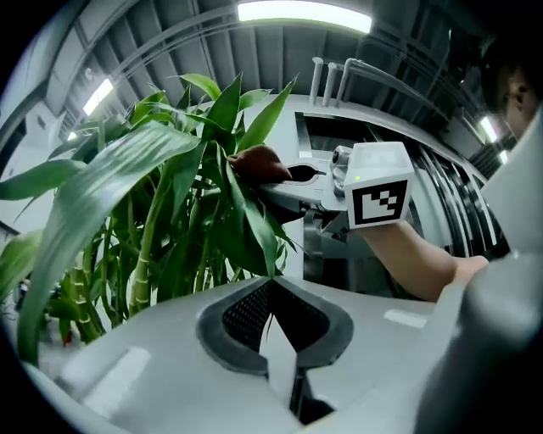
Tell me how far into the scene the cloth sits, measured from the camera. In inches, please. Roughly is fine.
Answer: The camera depth at the cloth is 6 inches.
